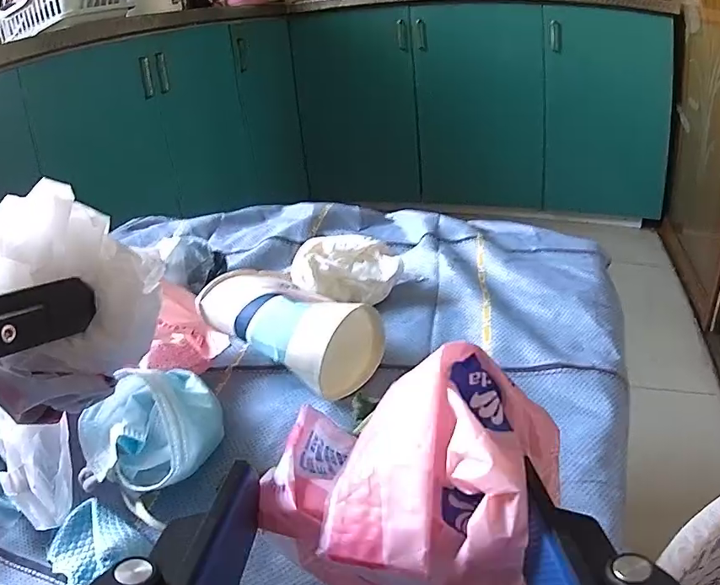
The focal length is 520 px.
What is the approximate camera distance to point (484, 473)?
93 millimetres

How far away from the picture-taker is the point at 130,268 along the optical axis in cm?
16.4

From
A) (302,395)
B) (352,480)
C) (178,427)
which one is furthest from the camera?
(302,395)

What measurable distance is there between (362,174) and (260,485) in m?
1.78

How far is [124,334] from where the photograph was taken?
0.529ft

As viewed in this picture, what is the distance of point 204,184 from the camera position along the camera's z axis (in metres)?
1.31

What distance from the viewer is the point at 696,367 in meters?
0.98

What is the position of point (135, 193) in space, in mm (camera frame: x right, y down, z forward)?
(-495, -225, 1059)

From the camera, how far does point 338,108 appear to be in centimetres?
173.2

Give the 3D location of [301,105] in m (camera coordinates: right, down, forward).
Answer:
(-0.212, -0.668, 1.766)

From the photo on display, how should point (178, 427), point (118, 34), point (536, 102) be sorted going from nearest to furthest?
1. point (178, 427)
2. point (118, 34)
3. point (536, 102)

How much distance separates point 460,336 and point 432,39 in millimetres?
1483

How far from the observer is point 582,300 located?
1.103 feet

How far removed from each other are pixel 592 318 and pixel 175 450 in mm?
264

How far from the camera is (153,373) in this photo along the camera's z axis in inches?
9.29

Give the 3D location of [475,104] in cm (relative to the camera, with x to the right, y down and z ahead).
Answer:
(36.9, -62.0, 158.9)

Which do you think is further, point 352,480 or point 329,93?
point 329,93

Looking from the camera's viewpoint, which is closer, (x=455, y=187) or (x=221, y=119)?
(x=221, y=119)

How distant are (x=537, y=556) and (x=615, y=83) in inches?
66.33

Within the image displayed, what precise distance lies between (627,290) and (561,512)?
1384 millimetres

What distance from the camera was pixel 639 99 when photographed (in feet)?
4.59

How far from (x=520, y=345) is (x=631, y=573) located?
0.24 meters

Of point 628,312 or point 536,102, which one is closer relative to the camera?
point 628,312
